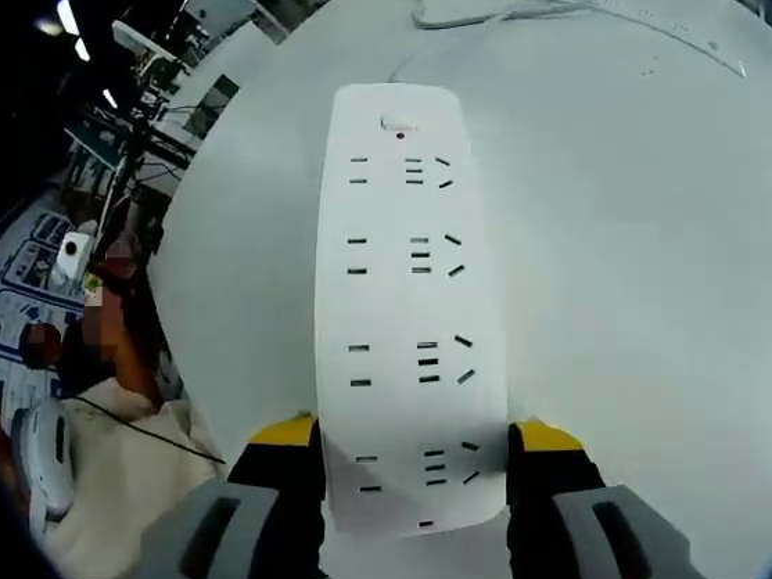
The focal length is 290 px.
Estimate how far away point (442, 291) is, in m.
0.10
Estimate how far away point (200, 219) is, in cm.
29.6
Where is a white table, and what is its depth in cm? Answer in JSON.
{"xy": [667, 259], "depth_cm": 10.6}
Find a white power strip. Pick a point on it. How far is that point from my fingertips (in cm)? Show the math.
Where the fingertips would meet: at (440, 410), depth ≈ 12.8 cm
White power strip: at (409, 316), depth ≈ 9.7 cm
Forward = object depth − fingertip depth = 9.7 − 12.8 = -3.1 cm
Right of the fingertips ≈ -1.4 cm
Down from the fingertips ≈ -4.7 cm
Total distance = √(forward² + right² + down²) = √((-3.1)² + (-1.4)² + (-4.7)²) = 5.8 cm
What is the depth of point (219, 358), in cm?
21.6
